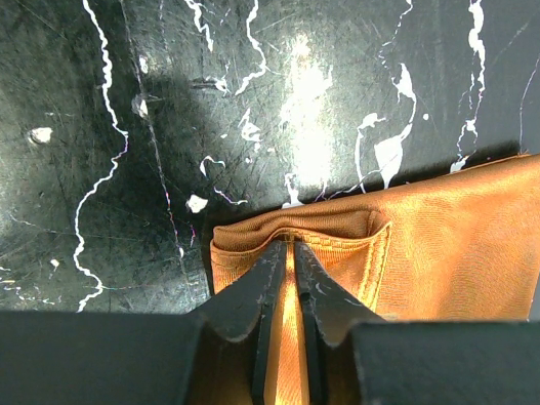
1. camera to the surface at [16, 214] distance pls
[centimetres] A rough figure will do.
12 centimetres
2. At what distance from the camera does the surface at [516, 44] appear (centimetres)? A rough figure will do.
17 centimetres
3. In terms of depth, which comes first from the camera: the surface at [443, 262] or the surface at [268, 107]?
the surface at [268, 107]
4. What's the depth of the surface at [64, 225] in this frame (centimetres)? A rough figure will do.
12 centimetres
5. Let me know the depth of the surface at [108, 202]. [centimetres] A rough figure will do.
12 centimetres
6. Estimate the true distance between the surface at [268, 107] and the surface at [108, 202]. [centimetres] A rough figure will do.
6 centimetres
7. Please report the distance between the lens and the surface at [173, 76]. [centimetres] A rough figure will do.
12 centimetres
